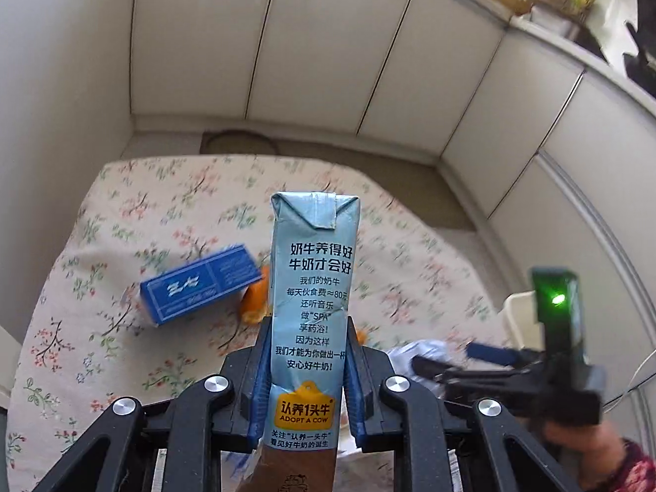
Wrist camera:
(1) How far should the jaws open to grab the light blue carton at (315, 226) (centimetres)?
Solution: 2.4
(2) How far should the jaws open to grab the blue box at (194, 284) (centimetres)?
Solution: 4.0
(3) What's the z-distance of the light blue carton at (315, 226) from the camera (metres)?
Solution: 0.103
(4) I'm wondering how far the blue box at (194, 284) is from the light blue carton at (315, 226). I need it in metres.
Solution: 0.187
